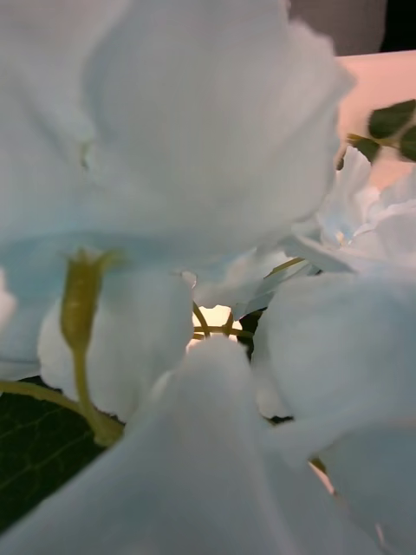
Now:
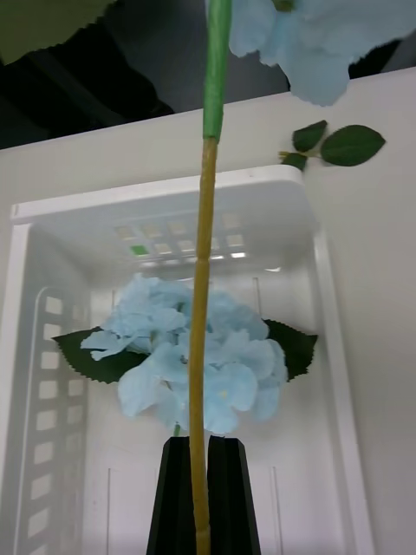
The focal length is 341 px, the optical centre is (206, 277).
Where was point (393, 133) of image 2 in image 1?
out of view
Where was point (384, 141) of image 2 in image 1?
out of view
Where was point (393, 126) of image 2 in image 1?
out of view
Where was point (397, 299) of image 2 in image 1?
out of view
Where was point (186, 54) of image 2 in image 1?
out of view
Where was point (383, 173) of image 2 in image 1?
out of view
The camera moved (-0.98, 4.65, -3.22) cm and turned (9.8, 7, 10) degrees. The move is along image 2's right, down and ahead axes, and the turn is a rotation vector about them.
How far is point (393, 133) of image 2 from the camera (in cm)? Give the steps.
Same point in image 1: out of view, so can't triangulate
Depth by eye ≈ 38.1 cm
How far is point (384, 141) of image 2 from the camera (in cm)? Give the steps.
Same point in image 1: out of view, so can't triangulate
Depth by eye ≈ 37.7 cm
